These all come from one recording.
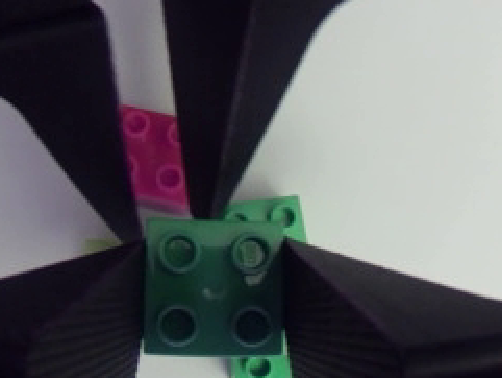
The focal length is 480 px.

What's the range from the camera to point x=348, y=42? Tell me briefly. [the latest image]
Around 0.206 m.
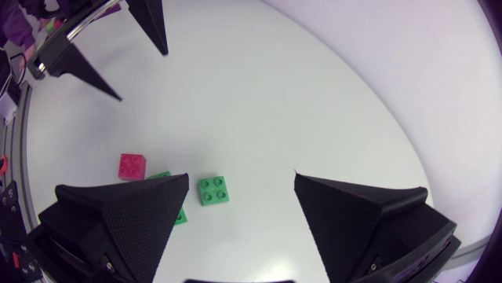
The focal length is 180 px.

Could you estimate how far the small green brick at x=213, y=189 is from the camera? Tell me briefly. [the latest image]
Around 0.196 m.
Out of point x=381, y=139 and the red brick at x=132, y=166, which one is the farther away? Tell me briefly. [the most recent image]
Farther: point x=381, y=139
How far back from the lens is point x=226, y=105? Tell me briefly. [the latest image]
Roughly 0.283 m.
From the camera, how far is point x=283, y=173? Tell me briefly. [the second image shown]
About 0.248 m from the camera.
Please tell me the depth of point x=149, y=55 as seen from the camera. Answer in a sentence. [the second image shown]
The depth is 0.301 m.
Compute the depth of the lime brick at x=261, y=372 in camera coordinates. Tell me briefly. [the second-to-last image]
0.156 m from the camera.
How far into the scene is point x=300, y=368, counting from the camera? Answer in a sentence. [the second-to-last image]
It's about 0.088 m away.
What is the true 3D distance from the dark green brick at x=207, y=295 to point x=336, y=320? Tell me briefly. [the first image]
Close to 0.046 m.
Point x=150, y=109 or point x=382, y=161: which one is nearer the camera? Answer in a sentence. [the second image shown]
Point x=150, y=109 sits closer.
